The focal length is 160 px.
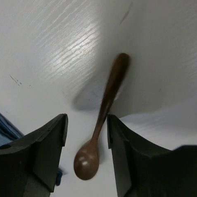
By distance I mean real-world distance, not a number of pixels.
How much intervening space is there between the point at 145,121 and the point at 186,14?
87 mm

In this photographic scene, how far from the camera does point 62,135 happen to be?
13.6 cm

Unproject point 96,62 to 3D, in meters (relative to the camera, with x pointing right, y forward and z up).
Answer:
(-0.001, 0.124, 0.027)

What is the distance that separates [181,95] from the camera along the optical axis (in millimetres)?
121

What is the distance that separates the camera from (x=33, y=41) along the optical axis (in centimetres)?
12.7

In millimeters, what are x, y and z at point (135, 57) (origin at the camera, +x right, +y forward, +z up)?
(26, 114, 29)

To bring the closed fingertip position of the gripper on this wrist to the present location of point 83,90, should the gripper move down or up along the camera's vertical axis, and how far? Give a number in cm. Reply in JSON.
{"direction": "up", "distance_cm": 2.5}

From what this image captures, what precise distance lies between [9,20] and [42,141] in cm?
10.0

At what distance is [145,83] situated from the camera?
4.85 inches

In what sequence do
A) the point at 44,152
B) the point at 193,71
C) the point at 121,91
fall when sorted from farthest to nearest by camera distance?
1. the point at 121,91
2. the point at 193,71
3. the point at 44,152

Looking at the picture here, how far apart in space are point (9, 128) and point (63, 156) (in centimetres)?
7.9

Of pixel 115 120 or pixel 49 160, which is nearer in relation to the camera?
pixel 49 160

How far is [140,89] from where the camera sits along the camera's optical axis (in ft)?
0.42

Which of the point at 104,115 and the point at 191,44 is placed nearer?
the point at 191,44

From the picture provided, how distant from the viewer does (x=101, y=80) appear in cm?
13.1

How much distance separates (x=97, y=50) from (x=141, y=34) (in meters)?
0.03

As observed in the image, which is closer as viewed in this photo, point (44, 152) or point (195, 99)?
point (44, 152)

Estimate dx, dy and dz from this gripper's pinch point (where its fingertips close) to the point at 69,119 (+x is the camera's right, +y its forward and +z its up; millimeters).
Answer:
(-19, 20, -4)

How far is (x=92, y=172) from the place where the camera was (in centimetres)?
18.6

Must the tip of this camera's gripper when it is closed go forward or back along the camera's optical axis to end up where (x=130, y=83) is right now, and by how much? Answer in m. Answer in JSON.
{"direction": "back", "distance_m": 0.023}

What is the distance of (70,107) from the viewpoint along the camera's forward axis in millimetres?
159

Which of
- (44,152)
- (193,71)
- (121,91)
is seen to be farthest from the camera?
(121,91)

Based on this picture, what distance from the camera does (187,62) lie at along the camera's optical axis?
10.7 cm

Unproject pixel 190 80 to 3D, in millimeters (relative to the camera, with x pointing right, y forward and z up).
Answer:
(64, 113, 13)

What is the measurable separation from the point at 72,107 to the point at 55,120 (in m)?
0.04

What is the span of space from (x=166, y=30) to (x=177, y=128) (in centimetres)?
8.3

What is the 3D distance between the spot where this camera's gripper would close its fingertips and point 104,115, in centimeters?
1.7
